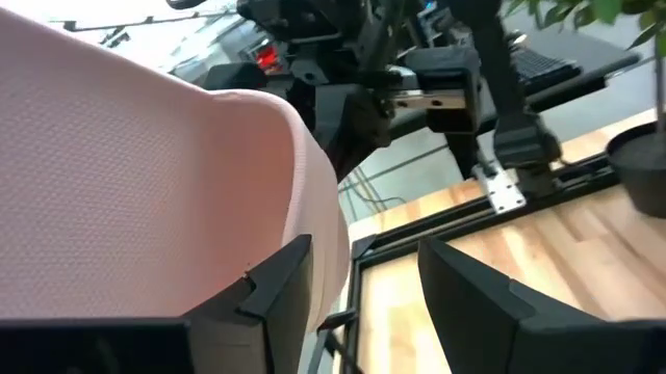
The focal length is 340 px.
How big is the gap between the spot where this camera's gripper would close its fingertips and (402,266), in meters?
0.56

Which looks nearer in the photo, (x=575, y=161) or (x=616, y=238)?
(x=616, y=238)

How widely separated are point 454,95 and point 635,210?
1.605ft

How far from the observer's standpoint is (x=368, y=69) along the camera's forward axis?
20.1cm

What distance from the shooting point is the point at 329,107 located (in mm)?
191

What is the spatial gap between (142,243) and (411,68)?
16.9 cm

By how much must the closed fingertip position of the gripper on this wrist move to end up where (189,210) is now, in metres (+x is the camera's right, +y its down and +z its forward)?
(-0.087, -0.008, 0.068)

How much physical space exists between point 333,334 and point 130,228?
1.535 ft

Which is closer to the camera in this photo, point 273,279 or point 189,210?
point 273,279

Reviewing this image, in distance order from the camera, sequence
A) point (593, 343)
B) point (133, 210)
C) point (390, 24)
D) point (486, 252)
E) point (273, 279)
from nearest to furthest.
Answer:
point (593, 343) < point (273, 279) < point (133, 210) < point (390, 24) < point (486, 252)

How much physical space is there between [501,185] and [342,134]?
1.853 ft

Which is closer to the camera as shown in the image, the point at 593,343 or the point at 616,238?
the point at 593,343

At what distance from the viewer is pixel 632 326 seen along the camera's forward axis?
3.8 centimetres

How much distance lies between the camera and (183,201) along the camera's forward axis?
0.575ft

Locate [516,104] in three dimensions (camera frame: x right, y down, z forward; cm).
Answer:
(27.3, -13.0, 50.5)

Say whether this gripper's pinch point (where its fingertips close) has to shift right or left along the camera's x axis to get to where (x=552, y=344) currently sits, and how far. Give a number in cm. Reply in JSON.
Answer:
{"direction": "right", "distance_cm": 2.2}

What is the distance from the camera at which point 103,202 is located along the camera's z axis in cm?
14.6

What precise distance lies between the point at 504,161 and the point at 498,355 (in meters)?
0.55

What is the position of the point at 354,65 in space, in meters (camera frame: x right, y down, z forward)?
(0.011, -0.073, 0.199)

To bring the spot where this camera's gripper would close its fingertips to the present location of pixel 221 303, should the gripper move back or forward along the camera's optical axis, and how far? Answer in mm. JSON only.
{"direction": "back", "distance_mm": 47}

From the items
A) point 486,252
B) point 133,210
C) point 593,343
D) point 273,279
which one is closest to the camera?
point 593,343

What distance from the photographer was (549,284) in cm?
46.4

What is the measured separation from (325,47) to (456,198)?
0.59 m

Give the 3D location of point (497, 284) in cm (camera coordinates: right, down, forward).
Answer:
(3.4, 2.0, 7.1)

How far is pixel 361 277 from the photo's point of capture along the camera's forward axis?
66.5 centimetres

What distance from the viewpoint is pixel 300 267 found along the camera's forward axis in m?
0.08

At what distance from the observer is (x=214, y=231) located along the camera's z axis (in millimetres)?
183
